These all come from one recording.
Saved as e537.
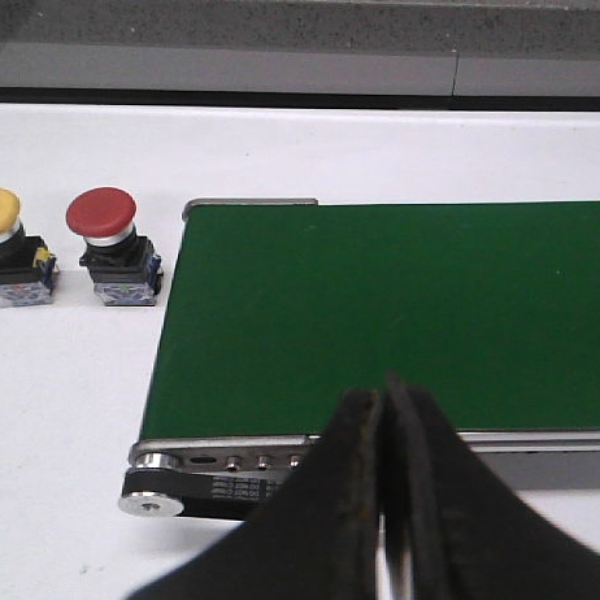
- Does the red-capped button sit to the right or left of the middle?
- left
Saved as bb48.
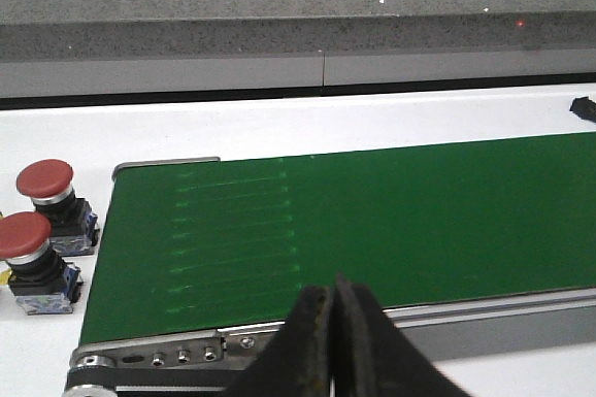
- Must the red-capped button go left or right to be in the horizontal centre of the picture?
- right
